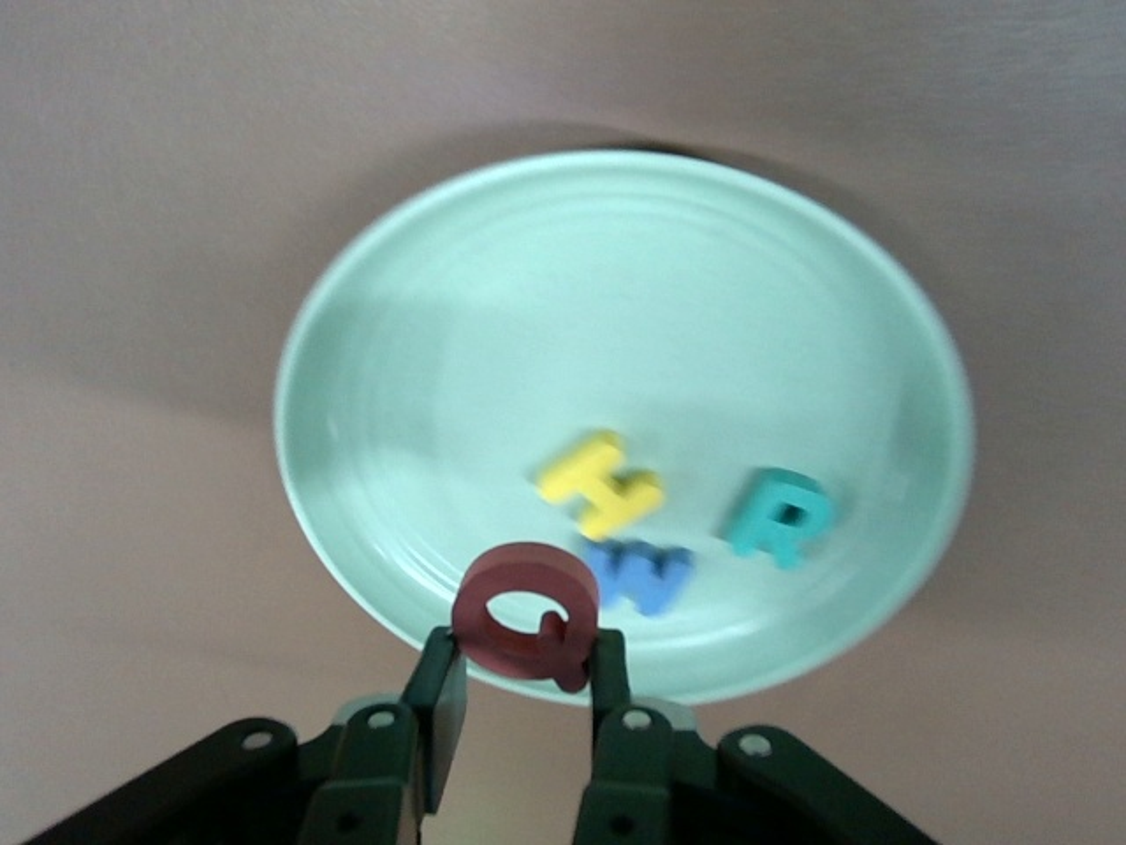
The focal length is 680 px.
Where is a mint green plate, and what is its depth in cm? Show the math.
Location: (665, 300)
Edge pixels: (287, 344), (964, 491)
Apparent size = √((964 - 287)² + (491 - 344)²) = 693 px
True size ≈ 19.0 cm
Distance = focal length × true size / apparent size = 680 × 19.0 / 693 = 18.6 cm
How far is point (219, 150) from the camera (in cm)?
18.5
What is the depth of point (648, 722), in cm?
11.7
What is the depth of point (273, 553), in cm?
27.1
